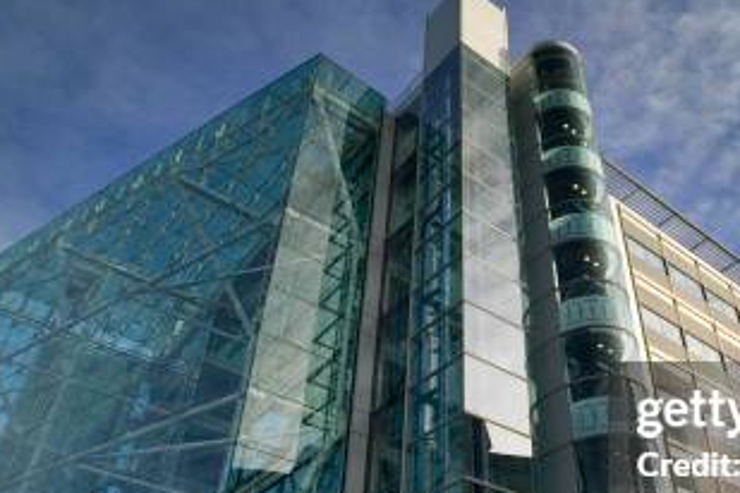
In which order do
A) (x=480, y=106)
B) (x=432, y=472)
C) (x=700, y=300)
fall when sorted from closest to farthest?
1. (x=432, y=472)
2. (x=480, y=106)
3. (x=700, y=300)

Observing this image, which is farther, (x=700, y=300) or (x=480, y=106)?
(x=700, y=300)

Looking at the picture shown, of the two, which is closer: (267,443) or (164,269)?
(267,443)

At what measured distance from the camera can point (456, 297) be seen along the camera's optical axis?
22.1 meters

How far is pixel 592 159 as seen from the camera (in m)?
26.6

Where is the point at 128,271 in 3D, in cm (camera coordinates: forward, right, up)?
(3150, -999, -113)

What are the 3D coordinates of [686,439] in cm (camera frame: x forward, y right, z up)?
(2433, 1179, -718)

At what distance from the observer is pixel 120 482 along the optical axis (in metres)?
22.0

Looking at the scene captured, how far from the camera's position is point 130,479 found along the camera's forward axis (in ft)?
70.8

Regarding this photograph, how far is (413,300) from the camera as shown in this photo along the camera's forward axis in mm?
23901

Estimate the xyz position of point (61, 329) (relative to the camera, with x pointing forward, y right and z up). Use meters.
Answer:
(31.25, -12.58, -3.51)

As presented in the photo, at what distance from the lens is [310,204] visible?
25.4 meters

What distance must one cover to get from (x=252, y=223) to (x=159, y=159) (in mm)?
12199

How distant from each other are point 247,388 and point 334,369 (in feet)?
11.2

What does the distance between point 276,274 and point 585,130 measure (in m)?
13.6

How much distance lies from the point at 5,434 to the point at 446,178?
65.6 ft

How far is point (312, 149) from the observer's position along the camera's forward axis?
26.9m

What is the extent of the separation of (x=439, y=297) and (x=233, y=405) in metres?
7.13

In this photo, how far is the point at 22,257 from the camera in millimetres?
38965

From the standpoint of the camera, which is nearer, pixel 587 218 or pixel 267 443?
pixel 267 443

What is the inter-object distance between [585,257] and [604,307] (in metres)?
2.38

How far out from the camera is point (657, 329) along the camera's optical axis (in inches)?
1117

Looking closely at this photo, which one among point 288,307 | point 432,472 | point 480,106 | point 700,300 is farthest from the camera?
point 700,300
